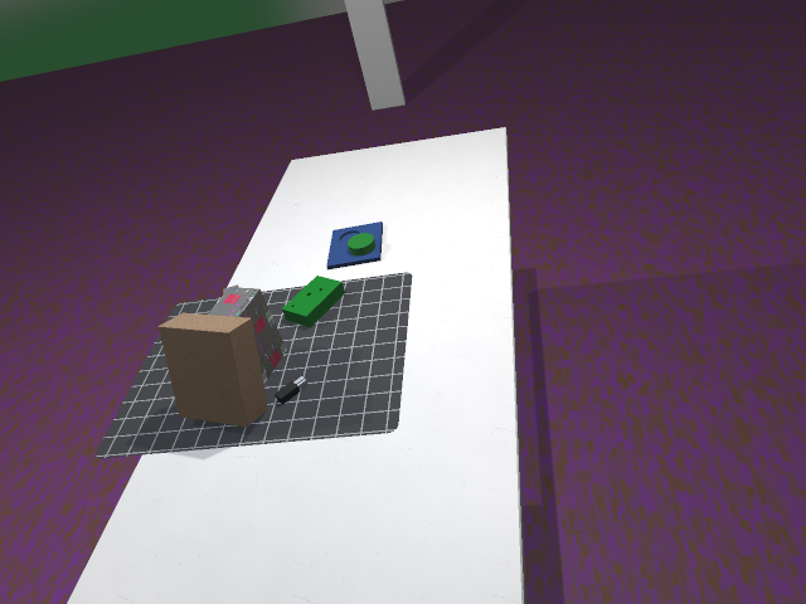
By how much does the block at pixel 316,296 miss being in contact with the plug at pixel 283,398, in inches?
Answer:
4.6
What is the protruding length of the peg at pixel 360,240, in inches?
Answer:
0.6
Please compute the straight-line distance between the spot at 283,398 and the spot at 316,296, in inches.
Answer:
8.0
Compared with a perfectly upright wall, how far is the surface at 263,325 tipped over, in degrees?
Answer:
0
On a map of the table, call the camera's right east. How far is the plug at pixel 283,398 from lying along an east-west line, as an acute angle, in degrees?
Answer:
43
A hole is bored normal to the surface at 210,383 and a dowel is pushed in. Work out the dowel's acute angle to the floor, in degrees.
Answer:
19
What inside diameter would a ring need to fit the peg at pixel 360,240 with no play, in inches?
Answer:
1.9
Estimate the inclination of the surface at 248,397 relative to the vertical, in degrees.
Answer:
0
